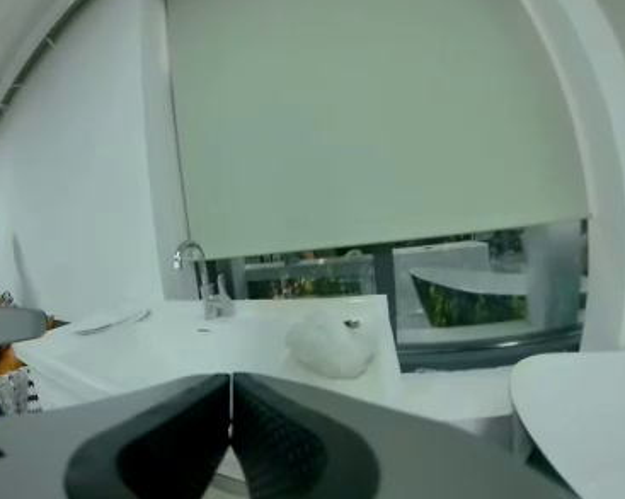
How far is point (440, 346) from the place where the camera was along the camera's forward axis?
3.565 feet

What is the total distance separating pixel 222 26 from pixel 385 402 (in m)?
1.356

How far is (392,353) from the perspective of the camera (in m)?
0.455

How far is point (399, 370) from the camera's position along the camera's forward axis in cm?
39.6

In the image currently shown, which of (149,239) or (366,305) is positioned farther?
(149,239)

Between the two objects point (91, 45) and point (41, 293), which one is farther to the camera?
point (41, 293)

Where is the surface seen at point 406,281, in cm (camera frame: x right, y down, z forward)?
(57.5, 19.5, 160.5)

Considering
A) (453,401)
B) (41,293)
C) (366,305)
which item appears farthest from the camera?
(41,293)

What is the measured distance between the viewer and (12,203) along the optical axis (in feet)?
3.608

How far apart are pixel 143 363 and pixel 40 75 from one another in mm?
2174

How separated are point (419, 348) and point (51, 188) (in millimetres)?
2077

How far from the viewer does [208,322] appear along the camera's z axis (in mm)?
725

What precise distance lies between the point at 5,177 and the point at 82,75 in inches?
55.90

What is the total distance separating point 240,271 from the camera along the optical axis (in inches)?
55.98

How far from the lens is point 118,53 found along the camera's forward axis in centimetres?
77.0

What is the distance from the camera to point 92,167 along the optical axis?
85.7 centimetres

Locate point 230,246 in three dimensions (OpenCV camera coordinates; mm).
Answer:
(-312, -12, 956)

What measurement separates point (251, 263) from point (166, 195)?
2.602 feet

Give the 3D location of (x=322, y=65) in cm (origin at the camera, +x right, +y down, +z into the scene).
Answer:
(6.9, -64.4, 81.0)

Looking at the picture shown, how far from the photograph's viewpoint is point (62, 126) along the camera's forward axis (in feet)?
2.909

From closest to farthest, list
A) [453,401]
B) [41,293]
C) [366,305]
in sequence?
[366,305] → [453,401] → [41,293]

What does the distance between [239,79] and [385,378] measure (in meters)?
1.064

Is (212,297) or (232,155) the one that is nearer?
(212,297)
